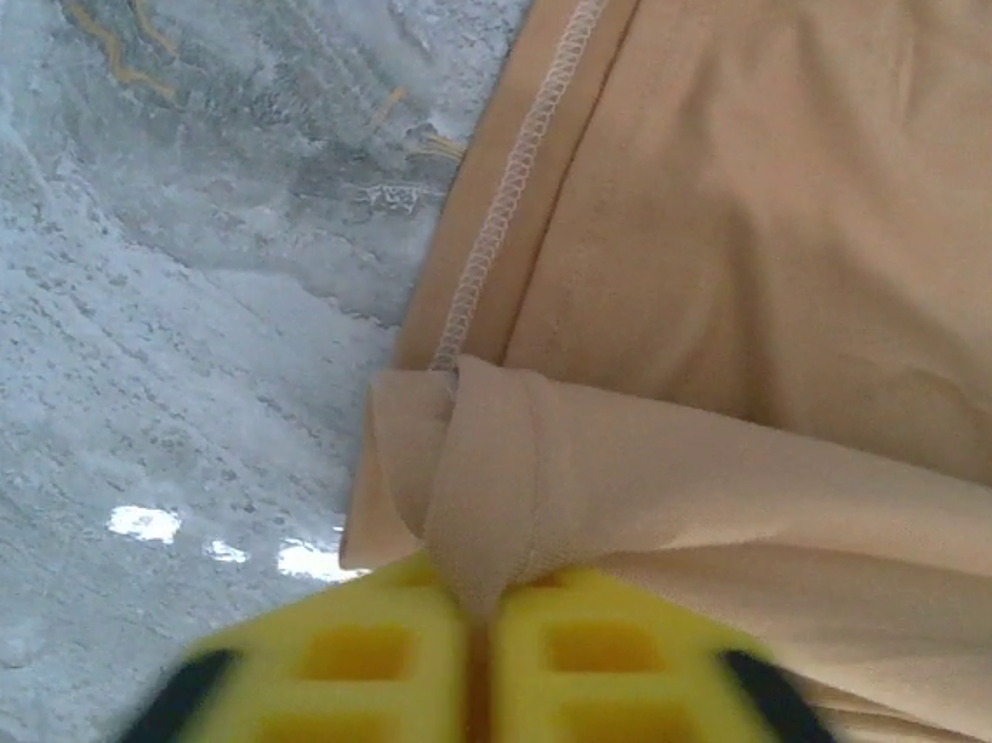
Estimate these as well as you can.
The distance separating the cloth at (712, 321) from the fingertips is 11.4 centimetres.
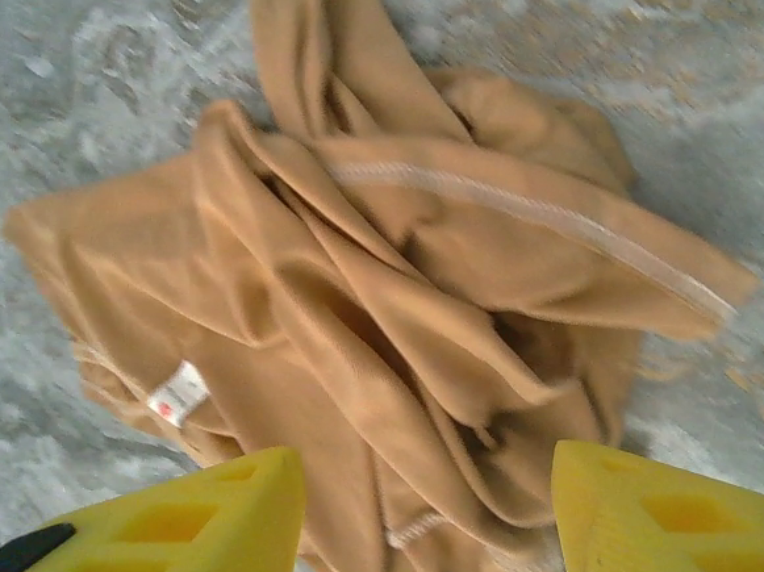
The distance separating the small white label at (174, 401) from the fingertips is 25.5 centimetres.
